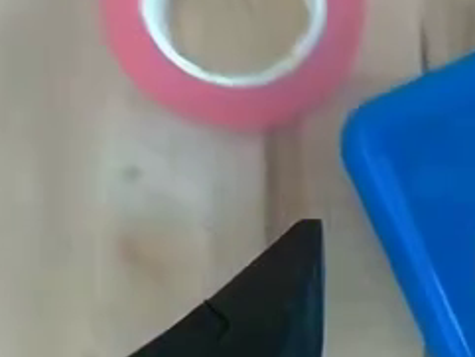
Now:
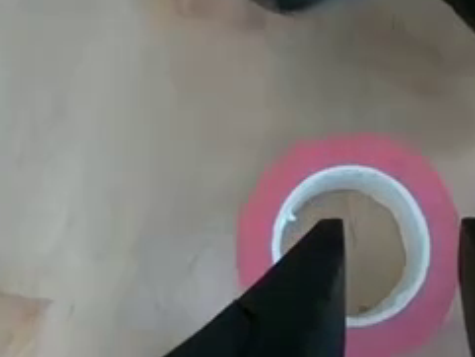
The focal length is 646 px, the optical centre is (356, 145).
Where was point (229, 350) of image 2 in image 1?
on the gripper
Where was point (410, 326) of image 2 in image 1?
[313, 75]
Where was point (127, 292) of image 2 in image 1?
[0, 97]
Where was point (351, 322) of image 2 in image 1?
[247, 80]
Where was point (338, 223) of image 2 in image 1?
on the gripper
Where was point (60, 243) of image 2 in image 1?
out of view
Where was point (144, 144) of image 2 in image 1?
out of view
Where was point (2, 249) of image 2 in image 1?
out of view
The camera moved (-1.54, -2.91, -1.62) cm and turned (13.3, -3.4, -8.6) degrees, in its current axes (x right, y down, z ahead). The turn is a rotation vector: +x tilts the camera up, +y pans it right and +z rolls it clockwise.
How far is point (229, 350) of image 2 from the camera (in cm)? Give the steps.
In image 1: it moves with the camera, so can't triangulate
Depth ≈ 6.5 cm
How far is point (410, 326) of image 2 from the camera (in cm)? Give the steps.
In image 1: (313, 75)
Lens distortion: small
Without the rotation = (313, 75) rotated by (-13.3, 3.4, 8.6) degrees = (351, 222)
Disparity in y = 222 - 326 = -104 px
Pixels from centre = 222 - 145 = 77 px
Depth = (focal length · move down - pixels from centre · move ahead) / disparity = (646 · (-2.91) - 77 · (-1.62)) / (-104) = (-1879.86 - (-124.74)) / (-104) = -1755.12 / (-104) = 16.9 cm
